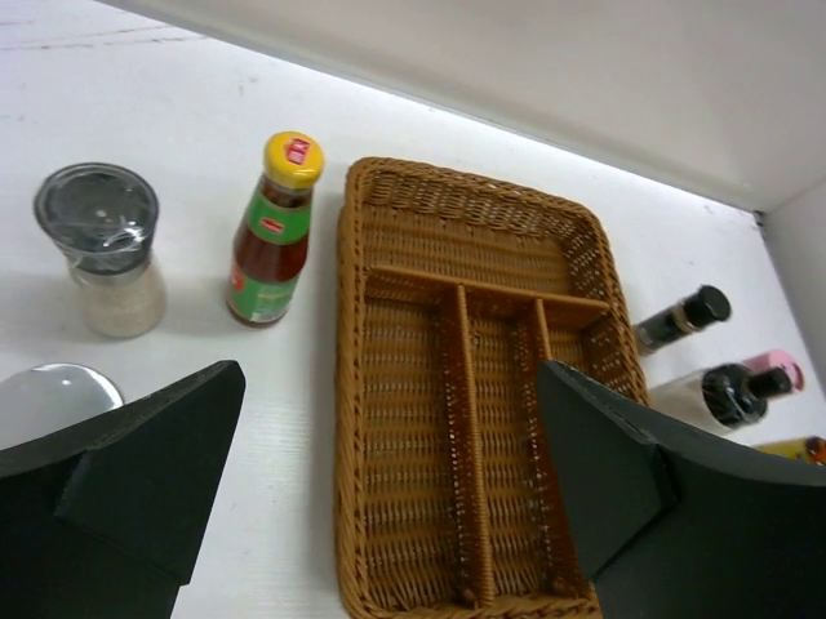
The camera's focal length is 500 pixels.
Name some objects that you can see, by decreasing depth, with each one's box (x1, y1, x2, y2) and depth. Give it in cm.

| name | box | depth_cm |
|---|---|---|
| pink container | [741, 349, 805, 393] | 49.9 |
| glass jar | [634, 285, 732, 356] | 49.5 |
| brown wicker basket | [336, 159, 647, 619] | 45.0 |
| red sauce bottle | [226, 132, 324, 328] | 31.8 |
| glass jar | [35, 164, 166, 338] | 28.2 |

